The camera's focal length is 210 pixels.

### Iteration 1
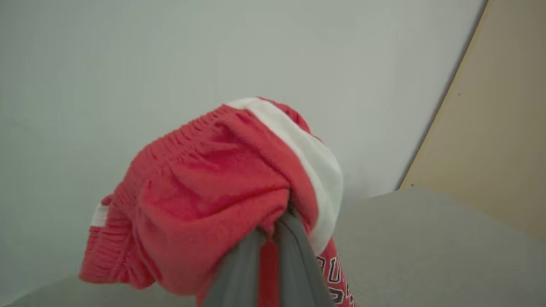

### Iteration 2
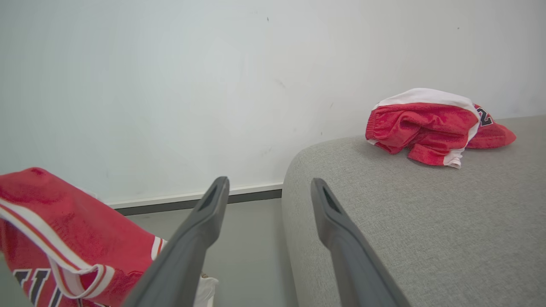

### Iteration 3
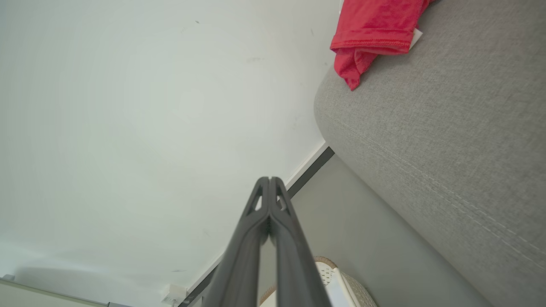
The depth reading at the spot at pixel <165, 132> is 64 cm.
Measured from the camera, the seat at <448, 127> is 17 cm away.
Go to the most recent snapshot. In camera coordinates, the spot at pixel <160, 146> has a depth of 66 cm.
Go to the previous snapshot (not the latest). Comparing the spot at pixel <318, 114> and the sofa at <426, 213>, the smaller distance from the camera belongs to the sofa at <426, 213>.
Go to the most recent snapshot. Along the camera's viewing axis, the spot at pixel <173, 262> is 92 cm out.
